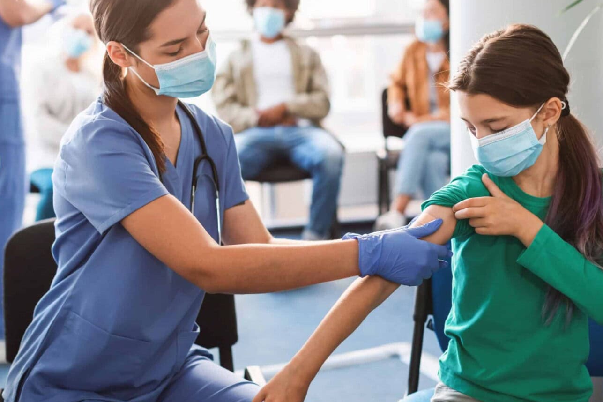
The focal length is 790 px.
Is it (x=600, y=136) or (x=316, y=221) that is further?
(x=316, y=221)

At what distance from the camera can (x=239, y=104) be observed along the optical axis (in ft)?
12.7

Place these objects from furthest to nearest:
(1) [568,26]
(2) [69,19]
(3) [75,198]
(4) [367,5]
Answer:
(4) [367,5] > (2) [69,19] > (1) [568,26] > (3) [75,198]

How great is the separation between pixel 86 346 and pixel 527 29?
34.0 inches

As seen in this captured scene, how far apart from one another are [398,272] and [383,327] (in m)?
1.87

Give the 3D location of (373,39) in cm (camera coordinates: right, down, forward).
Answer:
(41, -92, 450)

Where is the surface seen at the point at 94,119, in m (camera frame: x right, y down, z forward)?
(-0.32, -0.13, 1.22)

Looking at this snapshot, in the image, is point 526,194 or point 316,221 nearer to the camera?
point 526,194

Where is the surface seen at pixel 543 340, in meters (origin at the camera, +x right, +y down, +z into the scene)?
(0.38, 0.22, 1.27)

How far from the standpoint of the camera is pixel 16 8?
2683mm

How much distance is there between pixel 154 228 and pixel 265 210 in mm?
3195

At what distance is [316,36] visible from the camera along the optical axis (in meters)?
4.34

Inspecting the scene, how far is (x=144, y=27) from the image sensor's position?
4.13 ft

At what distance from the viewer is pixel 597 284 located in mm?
1239

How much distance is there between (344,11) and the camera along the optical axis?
4.40 meters

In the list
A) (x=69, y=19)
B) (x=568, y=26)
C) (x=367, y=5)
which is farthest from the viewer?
(x=367, y=5)

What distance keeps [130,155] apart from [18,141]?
1.83 meters

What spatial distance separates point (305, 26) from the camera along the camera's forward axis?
4.26 metres

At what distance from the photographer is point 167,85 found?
1.30m

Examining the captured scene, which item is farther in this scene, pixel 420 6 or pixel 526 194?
pixel 420 6

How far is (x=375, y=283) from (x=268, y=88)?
274 centimetres

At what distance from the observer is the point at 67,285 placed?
1.21 meters

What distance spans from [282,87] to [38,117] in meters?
1.18
